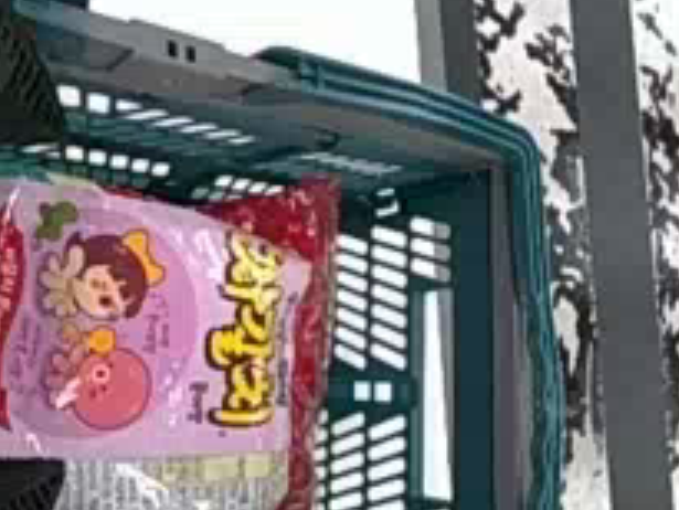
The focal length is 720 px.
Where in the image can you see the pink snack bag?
(160, 296)

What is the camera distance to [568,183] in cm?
192.2

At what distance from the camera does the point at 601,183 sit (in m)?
2.023

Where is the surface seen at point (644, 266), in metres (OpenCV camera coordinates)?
(0.886, 0.037, 2.124)

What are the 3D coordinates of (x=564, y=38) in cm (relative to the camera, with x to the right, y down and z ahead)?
(60.1, -58.0, 198.5)

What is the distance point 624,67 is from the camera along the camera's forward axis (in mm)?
2173

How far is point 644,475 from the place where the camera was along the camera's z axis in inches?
79.46

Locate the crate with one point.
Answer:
(531, 405)

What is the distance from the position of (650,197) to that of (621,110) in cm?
27.7

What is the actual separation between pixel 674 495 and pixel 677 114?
118.8 cm

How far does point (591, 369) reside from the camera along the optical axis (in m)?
1.900

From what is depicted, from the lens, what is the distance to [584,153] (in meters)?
1.990

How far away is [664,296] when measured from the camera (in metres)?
2.180

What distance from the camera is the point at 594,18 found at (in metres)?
2.093

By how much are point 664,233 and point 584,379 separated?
620 millimetres
